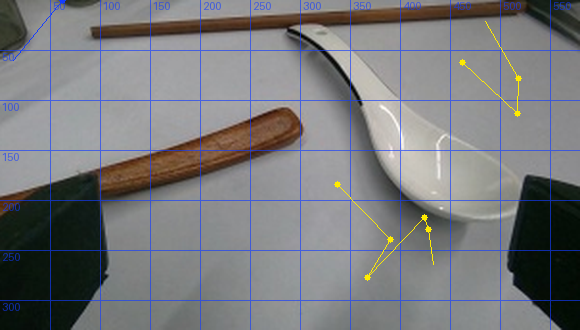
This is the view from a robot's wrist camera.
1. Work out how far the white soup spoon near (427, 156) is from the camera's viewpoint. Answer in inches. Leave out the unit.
6.2
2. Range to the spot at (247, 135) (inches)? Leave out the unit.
6.2
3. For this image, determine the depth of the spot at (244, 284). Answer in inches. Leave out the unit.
5.0
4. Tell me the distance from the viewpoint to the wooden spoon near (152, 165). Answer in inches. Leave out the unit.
5.5
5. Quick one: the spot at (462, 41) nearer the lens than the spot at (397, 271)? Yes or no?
no
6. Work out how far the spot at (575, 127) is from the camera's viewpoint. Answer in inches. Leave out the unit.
7.9
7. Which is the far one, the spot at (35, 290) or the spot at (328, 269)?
spot at (328, 269)
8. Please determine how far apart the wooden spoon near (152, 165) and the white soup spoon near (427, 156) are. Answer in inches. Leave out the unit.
4.0
